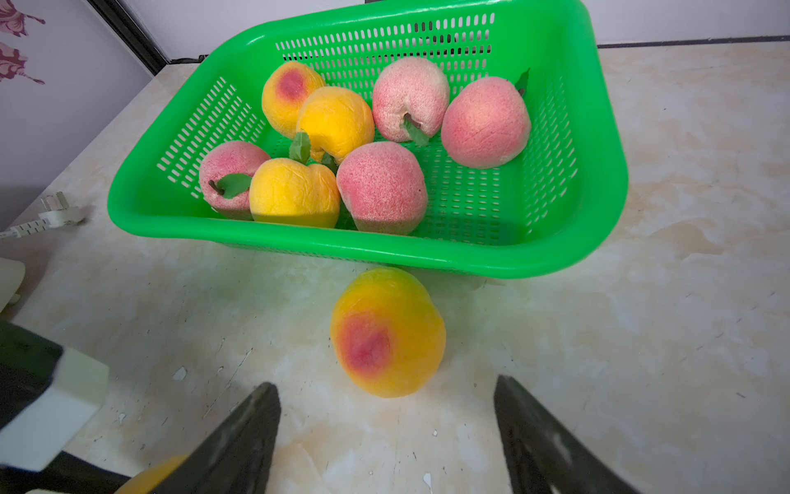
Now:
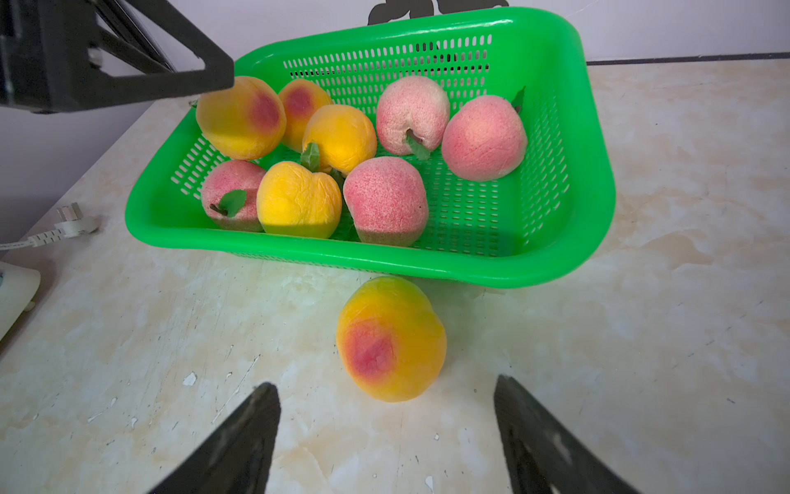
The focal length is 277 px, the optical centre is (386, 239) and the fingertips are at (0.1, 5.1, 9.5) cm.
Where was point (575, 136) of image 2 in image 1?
[583, 118]
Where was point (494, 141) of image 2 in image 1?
[496, 125]
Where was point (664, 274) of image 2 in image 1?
[672, 265]
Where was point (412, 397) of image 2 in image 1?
[409, 392]
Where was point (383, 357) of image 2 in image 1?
[379, 351]
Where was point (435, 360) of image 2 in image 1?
[433, 355]
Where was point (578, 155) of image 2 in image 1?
[587, 139]
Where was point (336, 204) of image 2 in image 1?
[330, 192]
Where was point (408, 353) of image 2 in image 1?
[406, 347]
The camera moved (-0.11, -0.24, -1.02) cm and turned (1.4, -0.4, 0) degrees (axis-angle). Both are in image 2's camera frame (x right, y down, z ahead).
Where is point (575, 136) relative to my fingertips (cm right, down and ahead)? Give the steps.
Match in image 1: (583, 118)
Lens distortion: small, but non-square pixels can throw off triangulation
Depth ~ 18.4 cm
Right of the camera ~ 12.6 cm
Down from the camera ~ -6.4 cm
From the fingertips = (right, down, depth) - fingertips = (12.6, -6.4, 18.4) - (0.1, 5.1, 9.5) = (12.5, -11.5, 8.9) cm
If I closed now, would that point be between the fingertips? no
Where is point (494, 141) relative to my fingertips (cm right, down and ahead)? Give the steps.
Match in image 1: (496, 125)
Lens distortion: small
With the camera's turn undone = (496, 125) rotated by (-1.4, 0.4, 0) degrees = (497, 133)
Parallax in y = 133 - 141 = -8 px, too small to triangulate
Depth ~ 23.7 cm
Right of the camera ~ 9.3 cm
Down from the camera ~ -7.8 cm
From the fingertips = (right, down, depth) - fingertips = (9.3, -7.8, 23.7) - (0.1, 5.1, 9.5) = (9.2, -12.9, 14.2) cm
If I closed now, would that point be between the fingertips? no
